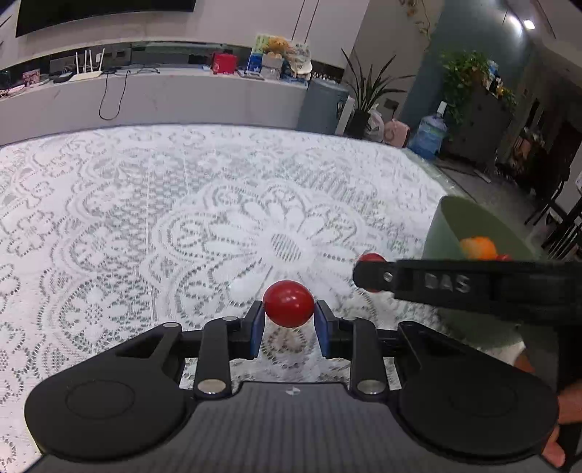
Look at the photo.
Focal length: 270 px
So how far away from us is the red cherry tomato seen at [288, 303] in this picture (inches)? 5.8 inches
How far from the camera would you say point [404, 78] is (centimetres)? 196.5 centimetres
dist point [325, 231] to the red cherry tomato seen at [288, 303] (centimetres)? 16.4 centimetres
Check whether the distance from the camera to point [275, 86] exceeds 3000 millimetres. no
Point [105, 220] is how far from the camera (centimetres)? 22.3 centimetres
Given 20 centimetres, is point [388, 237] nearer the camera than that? no
